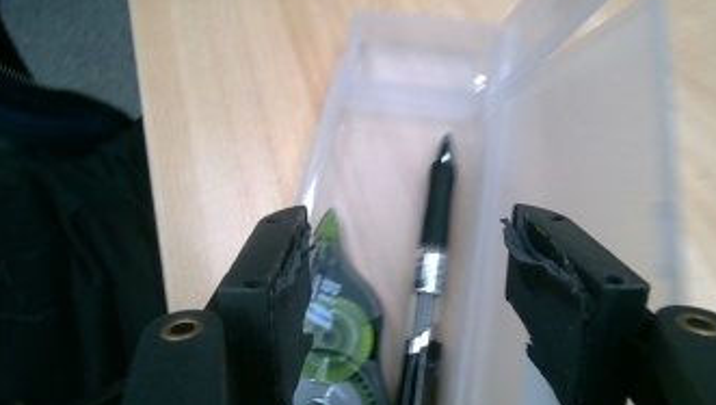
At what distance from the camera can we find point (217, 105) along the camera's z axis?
237 millimetres

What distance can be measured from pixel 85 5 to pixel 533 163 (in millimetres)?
1396

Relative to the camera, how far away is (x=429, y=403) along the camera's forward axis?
16.9 centimetres

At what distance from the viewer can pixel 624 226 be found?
0.192 meters

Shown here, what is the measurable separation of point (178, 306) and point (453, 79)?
0.536ft

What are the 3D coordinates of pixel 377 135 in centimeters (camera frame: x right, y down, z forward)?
(0.9, -3.1, 22.1)

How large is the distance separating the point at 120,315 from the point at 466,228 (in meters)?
0.166

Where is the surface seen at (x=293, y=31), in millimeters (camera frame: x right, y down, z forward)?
(-35, -92, 254)

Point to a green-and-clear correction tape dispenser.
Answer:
(329, 364)

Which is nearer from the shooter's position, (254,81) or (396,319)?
(396,319)

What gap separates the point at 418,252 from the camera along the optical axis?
0.193 m

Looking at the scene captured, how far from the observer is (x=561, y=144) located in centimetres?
21.1

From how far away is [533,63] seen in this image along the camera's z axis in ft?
0.716

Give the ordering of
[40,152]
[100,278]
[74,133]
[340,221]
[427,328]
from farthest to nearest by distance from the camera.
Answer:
1. [74,133]
2. [40,152]
3. [100,278]
4. [340,221]
5. [427,328]

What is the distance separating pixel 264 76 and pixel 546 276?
0.197 meters

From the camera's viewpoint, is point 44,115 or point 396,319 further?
point 44,115

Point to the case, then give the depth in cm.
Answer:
(580, 144), 21.0 cm

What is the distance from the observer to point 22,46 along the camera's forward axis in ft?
3.897

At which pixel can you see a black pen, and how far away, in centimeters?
(433, 263), 18.8 centimeters

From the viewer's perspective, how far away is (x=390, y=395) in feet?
0.556
